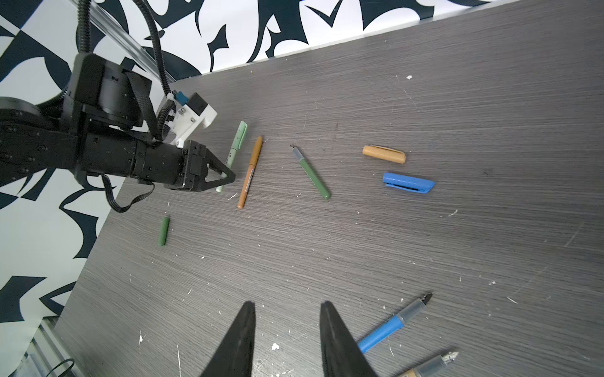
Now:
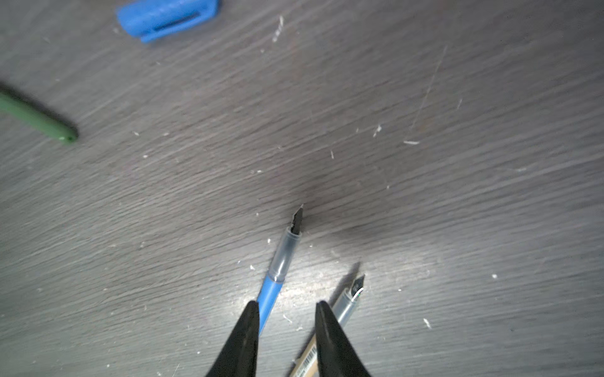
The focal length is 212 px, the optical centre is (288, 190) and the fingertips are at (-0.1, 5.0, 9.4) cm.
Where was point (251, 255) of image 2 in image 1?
[387, 300]
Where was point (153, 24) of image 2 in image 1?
[395, 183]
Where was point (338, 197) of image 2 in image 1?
[454, 301]
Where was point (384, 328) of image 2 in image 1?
out of view
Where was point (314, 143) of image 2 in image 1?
[452, 268]
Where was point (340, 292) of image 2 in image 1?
[437, 354]
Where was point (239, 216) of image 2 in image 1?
[391, 277]
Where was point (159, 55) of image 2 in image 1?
[388, 192]
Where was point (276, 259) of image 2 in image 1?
[403, 312]
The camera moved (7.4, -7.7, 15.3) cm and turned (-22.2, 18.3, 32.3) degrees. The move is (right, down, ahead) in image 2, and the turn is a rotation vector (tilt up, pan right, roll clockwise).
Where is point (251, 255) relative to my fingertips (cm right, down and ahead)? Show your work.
In image 1: (387, 300)
Lens distortion: small
With the camera's turn undone = (387, 300) rotated by (22.2, -18.3, -32.3) degrees = (326, 167)
Disparity in y = 167 − 255 = -88 px
Pixels from centre = 167 − 190 = -23 px
Depth = (focal length × move down − pixels from centre × move ahead) ÷ disparity = (212 × (-7.7) − (-23) × 15.3) ÷ (-88) = (-1632.4 − (-351.9)) ÷ (-88) = -1280.5 ÷ (-88) = 14.6 cm
Right of the camera ≈ -2.6 cm
Down from the camera ≈ 4.1 cm
Offset = (right, down, depth) − fingertips = (-2.6, 4.1, 14.6) − (-0.1, 5.0, 9.4) = (-2.5, -0.9, 5.2) cm
Would the fingertips close on that exact spot? no
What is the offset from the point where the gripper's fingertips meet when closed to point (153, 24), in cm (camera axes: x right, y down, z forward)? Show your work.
In image 1: (395, 183)
Lens distortion: small
With the camera's turn undone = (395, 183) rotated by (22.2, -18.3, -32.3) degrees = (287, 62)
Disparity in x = 287 − 153 = 134 px
Pixels from centre = 287 − 288 = -1 px
Depth = (focal length × move right − pixels from centre × move ahead) ÷ disparity = (212 × 7.4 − (-1) × 15.3) ÷ 134 = (1568.8 − (-15.3)) ÷ 134 = 1584.1 ÷ 134 = 11.8 cm
Right of the camera ≈ -7.5 cm
Down from the camera ≈ -8.7 cm
Offset = (right, down, depth) − fingertips = (-7.5, -8.7, 11.8) − (-0.1, 5.0, 9.4) = (-7.4, -13.7, 2.4) cm
Would the fingertips close on that exact spot? no
